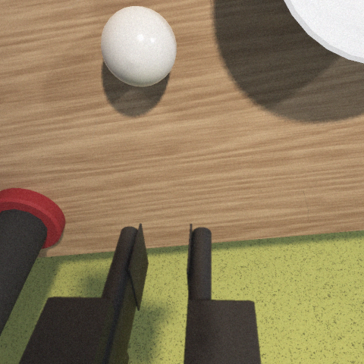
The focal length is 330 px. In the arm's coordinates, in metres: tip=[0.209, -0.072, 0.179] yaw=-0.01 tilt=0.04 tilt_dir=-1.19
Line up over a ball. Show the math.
Ball: at (138, 46)
Where the gripper would land: (189, 53)
Error right in the image ≈ -0.031 m
Error up in the image ≈ 0.024 m
Image right, in the arm's axes = (cos(yaw), sin(yaw)) = (cos(-0.01), sin(-0.01)) = (1.000, -0.010)
Image up, in the arm's axes = (-sin(yaw), cos(yaw)) = (0.010, 1.000)
Move = error right · image right + error up · image up = -0.031 · (1.000, -0.010) + 0.024 · (0.010, 1.000) = (-0.031, 0.024) m
Target = tip + move = (0.209, -0.072) + (-0.031, 0.024) = (0.178, -0.048) m
Distance to move = √((-0.031)² + 0.024²) = 0.039 m
Lined up already (within 0.02 m)? 0.039 ≥ 0.02, so no
